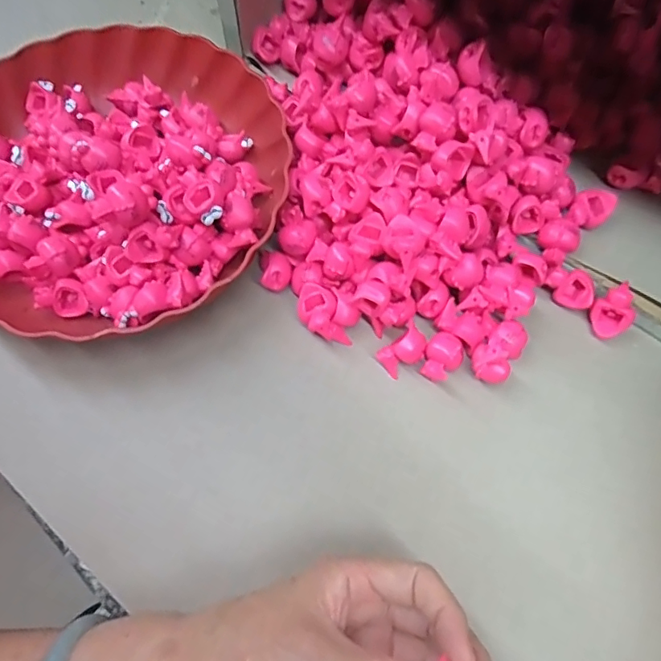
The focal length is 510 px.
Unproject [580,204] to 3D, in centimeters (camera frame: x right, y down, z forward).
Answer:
(16.9, -8.5, 34.3)

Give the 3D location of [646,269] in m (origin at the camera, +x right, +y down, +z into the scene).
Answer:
(0.216, -0.042, 0.348)

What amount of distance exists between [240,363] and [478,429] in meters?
0.159

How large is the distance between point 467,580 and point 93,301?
28.1 cm

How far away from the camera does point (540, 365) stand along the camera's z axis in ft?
1.112

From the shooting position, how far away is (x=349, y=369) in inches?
13.24

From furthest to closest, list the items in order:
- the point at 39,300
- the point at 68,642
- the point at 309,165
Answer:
the point at 309,165, the point at 39,300, the point at 68,642

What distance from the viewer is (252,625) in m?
0.223

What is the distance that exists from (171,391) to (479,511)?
205 millimetres

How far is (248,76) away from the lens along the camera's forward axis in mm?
370

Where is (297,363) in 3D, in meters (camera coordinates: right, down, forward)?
(-0.022, 0.022, 0.338)

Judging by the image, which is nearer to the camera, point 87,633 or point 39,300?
point 87,633

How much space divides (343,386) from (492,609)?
15.1 cm

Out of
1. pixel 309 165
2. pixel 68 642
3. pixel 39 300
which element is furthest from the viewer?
pixel 309 165

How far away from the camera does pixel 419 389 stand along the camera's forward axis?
1.077 feet

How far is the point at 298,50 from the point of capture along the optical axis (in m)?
0.392

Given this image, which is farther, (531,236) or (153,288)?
(531,236)

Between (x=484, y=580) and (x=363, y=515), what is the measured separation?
7.4 centimetres

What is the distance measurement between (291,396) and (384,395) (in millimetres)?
61

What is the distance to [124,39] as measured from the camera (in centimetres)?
39.3

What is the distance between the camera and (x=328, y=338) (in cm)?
32.9

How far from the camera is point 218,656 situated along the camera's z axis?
0.221 m

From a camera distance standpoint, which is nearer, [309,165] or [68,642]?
[68,642]
